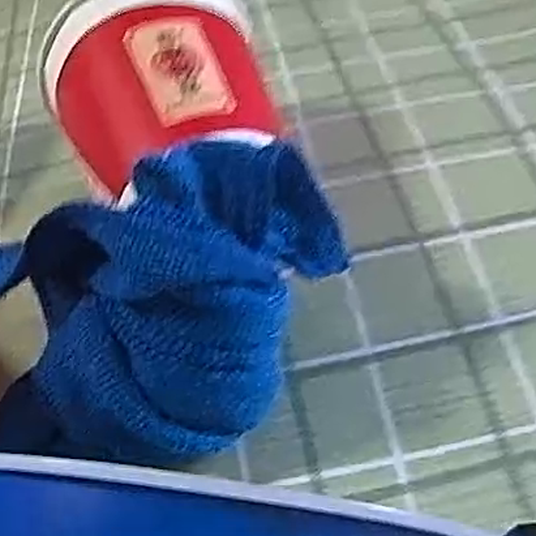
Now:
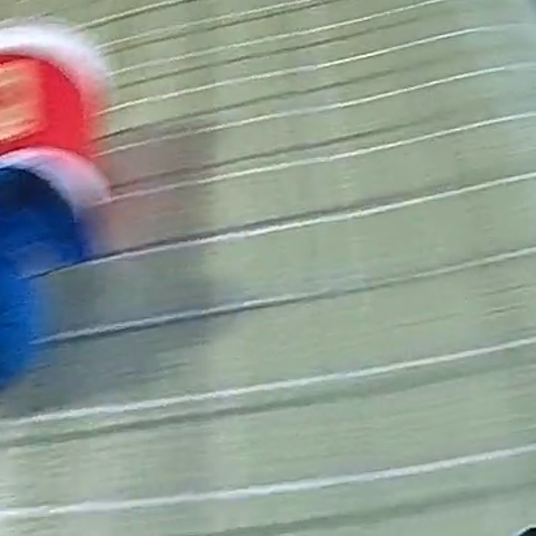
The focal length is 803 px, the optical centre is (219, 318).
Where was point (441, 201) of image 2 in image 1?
out of view
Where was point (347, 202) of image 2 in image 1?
out of view
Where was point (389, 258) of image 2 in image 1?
out of view
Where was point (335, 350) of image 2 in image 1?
out of view
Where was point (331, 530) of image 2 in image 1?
out of view
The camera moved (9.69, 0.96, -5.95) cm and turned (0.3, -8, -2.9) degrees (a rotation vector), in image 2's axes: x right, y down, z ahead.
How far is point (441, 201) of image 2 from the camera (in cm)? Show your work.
Same point in image 1: out of view, so can't triangulate
Depth by eye: about 25.1 cm
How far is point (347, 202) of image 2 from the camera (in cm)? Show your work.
Same point in image 1: out of view, so can't triangulate
Depth by eye: about 26.3 cm
